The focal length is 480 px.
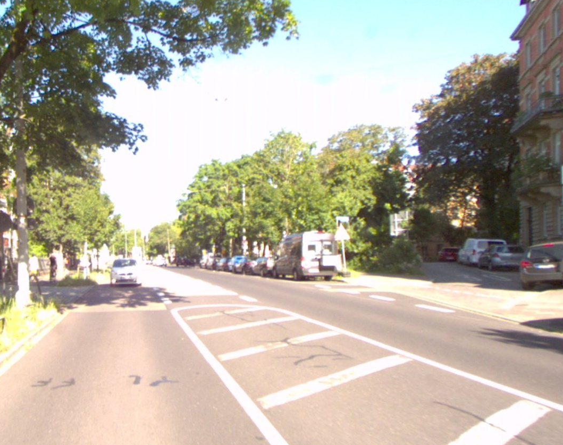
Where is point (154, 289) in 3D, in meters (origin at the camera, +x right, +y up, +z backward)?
(-5.63, -2.92, -20.72)

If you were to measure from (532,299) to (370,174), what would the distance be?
27181 mm

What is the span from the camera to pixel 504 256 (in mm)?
31348

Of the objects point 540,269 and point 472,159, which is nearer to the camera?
point 540,269

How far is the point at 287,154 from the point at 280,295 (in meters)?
38.7

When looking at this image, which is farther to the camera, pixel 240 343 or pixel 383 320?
pixel 383 320

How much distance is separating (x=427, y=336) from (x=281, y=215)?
32430 mm

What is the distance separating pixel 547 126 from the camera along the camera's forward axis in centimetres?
3575

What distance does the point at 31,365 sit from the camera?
21.5 ft

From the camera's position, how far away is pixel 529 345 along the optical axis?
32.9 ft

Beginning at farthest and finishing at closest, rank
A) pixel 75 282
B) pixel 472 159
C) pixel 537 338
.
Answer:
pixel 472 159 → pixel 75 282 → pixel 537 338

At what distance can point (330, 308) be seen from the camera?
47.9ft

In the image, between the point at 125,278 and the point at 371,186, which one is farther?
the point at 371,186

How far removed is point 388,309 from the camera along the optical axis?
48.6 ft

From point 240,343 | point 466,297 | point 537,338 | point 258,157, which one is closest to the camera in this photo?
point 240,343

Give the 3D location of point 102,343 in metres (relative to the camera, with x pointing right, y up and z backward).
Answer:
(-3.33, -2.27, -8.47)

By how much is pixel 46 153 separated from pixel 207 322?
18.2 feet

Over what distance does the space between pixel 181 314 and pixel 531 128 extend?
2980 cm

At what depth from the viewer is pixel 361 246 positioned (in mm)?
36835

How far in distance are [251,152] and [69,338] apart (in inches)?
2158

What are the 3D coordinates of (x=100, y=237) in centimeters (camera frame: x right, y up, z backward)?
(-1322, -96, -3347)

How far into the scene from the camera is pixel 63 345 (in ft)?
26.7

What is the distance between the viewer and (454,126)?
4885cm
